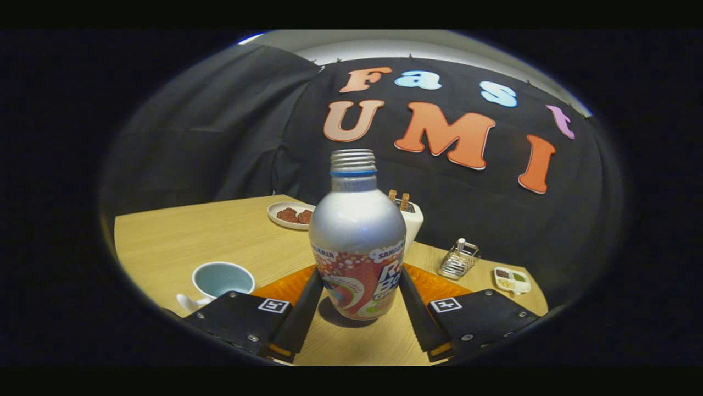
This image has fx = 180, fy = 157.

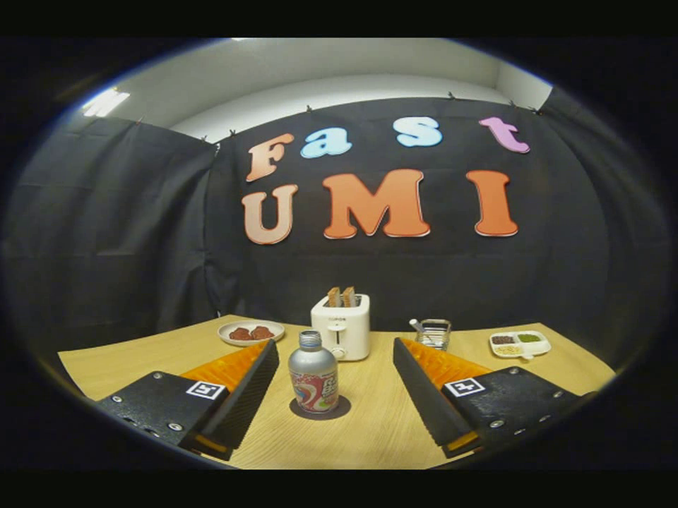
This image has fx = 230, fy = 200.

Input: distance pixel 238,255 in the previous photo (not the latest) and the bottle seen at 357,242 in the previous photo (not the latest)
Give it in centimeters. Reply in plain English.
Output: That's roughly 36.7cm.
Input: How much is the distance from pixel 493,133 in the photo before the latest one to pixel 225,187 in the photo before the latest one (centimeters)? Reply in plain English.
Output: 124.2cm
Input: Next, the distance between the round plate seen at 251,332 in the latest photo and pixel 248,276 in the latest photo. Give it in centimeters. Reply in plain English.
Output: Roughly 36.5cm in a straight line.
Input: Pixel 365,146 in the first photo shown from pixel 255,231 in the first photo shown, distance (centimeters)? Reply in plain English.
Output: Around 57.6cm.
